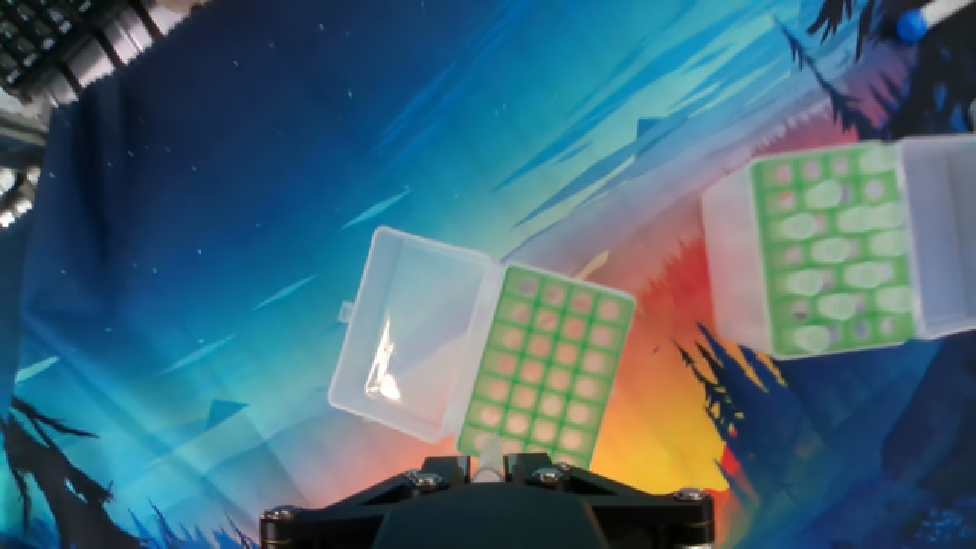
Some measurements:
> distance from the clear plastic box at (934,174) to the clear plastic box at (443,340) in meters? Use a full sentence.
The distance separating the clear plastic box at (934,174) and the clear plastic box at (443,340) is roughly 0.389 metres.
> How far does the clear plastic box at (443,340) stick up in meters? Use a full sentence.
The clear plastic box at (443,340) rises 0.135 metres from the table.
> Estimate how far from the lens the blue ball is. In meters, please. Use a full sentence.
Seen from the camera, the blue ball lies at a depth of 0.544 metres.
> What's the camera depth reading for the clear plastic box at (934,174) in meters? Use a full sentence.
As far as I can tell, the clear plastic box at (934,174) is 0.502 metres from the camera.
